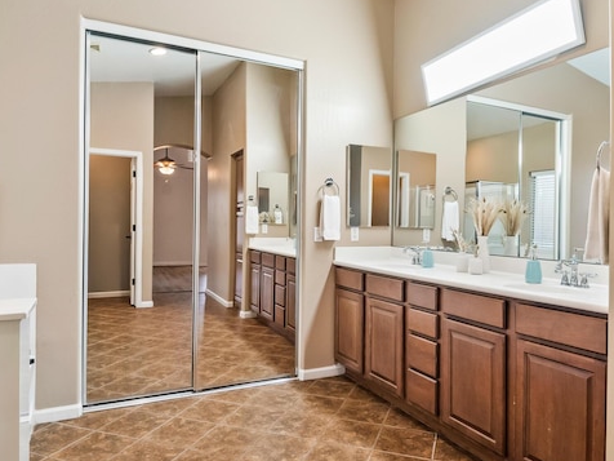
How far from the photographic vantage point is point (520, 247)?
8.58 feet

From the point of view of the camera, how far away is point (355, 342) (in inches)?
126

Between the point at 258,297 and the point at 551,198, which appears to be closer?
the point at 551,198

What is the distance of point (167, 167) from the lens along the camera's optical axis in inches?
123

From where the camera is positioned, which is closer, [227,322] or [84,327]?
[84,327]

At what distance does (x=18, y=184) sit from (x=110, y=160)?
55cm

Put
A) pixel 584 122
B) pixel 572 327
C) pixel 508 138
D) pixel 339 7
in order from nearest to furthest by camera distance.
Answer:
pixel 572 327
pixel 584 122
pixel 508 138
pixel 339 7

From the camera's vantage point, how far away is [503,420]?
6.50ft

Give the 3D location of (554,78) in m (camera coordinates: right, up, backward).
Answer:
(1.37, 0.85, -2.39)

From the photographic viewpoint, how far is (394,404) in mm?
2860

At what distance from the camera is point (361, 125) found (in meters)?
3.59

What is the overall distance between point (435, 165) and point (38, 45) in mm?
2725

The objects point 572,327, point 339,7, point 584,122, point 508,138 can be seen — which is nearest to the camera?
point 572,327

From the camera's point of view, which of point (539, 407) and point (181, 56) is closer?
point (539, 407)

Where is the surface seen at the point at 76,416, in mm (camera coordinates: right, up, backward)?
(-1400, -1131, -2689)

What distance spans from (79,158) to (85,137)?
6.8 inches

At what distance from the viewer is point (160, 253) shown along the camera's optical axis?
3.19m

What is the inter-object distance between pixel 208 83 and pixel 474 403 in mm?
2649

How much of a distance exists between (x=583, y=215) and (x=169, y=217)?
2.60 meters

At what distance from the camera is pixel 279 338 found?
141 inches

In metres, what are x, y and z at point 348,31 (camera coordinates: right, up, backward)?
(0.34, 1.60, -3.51)

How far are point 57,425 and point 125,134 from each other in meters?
1.86

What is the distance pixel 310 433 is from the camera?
2.49m
